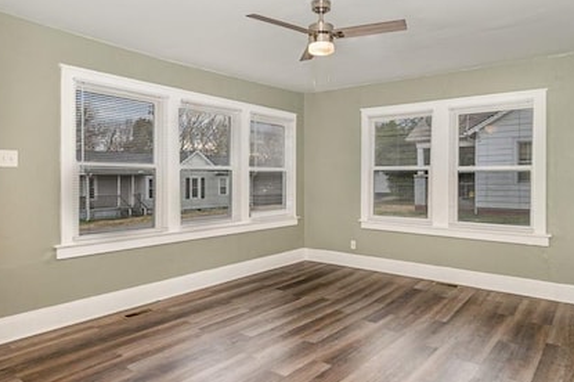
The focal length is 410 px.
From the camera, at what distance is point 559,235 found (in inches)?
170

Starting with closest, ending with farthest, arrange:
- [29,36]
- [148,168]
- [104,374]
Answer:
[104,374], [29,36], [148,168]

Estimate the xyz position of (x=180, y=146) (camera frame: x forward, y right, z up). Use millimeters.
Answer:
(4586, -1196, 513)

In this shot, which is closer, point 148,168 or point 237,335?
point 237,335

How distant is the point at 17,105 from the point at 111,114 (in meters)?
0.83

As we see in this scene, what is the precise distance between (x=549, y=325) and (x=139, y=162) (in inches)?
165

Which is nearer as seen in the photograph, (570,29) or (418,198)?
(570,29)

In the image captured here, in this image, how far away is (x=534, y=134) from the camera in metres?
4.40

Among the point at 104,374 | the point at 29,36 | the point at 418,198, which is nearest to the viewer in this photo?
the point at 104,374

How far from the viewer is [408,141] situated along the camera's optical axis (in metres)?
5.43

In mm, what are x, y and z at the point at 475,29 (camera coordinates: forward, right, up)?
(3489, 1646, 1414)

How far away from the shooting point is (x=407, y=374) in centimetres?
278

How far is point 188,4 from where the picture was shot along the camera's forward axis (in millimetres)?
3026

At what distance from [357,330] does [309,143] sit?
336cm

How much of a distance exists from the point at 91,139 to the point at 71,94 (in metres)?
0.43

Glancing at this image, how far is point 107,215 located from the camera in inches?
159

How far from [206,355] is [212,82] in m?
3.16

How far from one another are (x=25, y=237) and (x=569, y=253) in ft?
17.1

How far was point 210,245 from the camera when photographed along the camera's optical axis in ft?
16.2

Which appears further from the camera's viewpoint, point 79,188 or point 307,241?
point 307,241

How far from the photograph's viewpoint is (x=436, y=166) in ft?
16.8

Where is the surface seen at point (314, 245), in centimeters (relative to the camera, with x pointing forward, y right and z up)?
(628, 43, -83)

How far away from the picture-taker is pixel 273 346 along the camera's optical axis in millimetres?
3205
